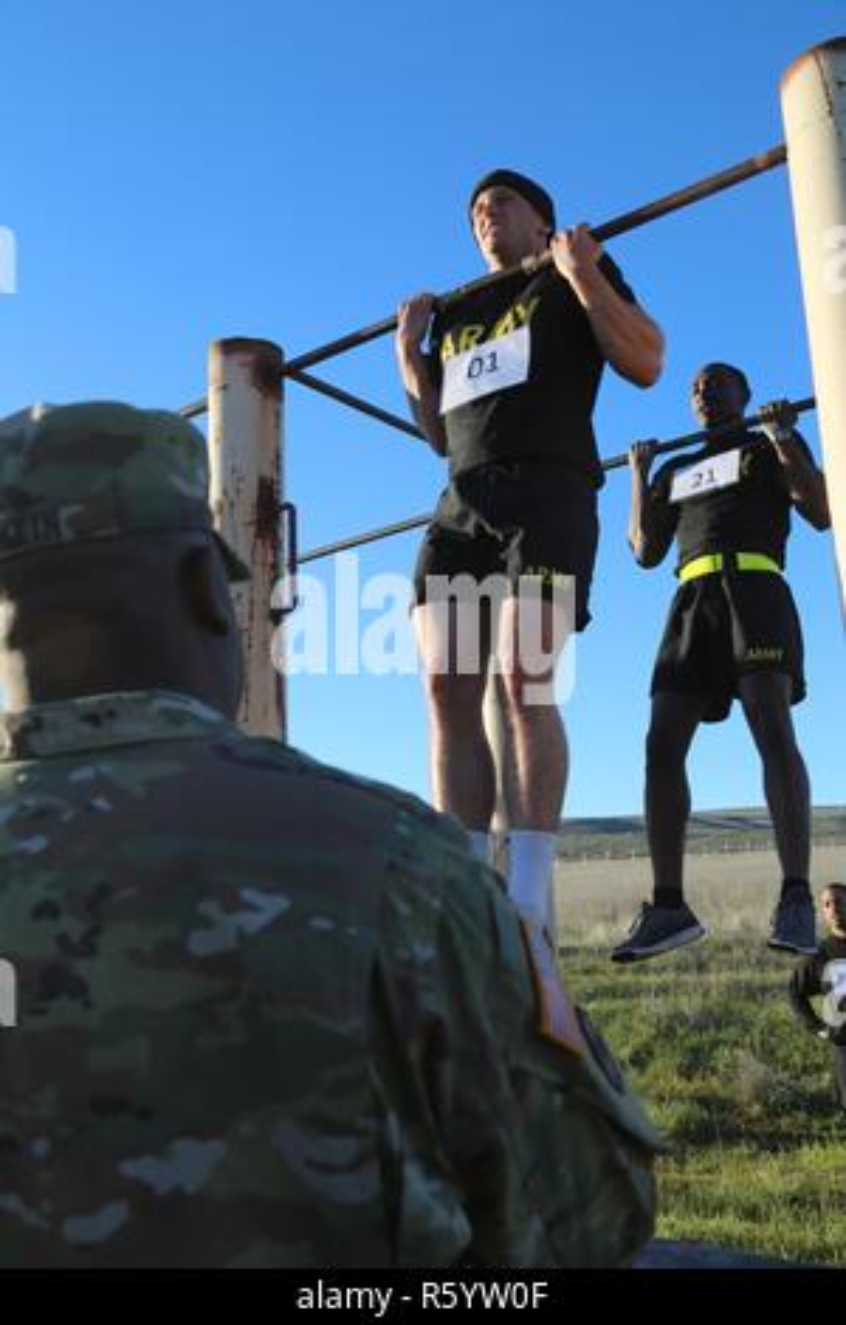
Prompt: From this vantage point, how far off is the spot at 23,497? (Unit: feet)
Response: From where the picture was taken, the spot at 23,497 is about 10.9 ft away.

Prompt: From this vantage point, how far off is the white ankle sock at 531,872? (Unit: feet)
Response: From where the picture was taken, the white ankle sock at 531,872 is about 15.7 ft away.

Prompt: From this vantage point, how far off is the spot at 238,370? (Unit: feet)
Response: From where the picture was taken, the spot at 238,370 is about 19.6 ft away.

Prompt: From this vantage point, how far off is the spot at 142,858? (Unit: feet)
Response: From where the picture was taken, the spot at 142,858 is about 10.2 ft away.

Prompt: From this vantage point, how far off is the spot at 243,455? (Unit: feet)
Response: From where the picture was taken, the spot at 243,455 is about 19.2 ft away.

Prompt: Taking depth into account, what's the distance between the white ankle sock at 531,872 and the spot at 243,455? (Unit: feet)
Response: The 3D distance between the white ankle sock at 531,872 and the spot at 243,455 comes to 5.4 ft.

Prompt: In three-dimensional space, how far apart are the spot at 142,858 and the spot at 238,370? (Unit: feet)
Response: distance from the spot at 142,858 to the spot at 238,370 is roughly 10.1 ft

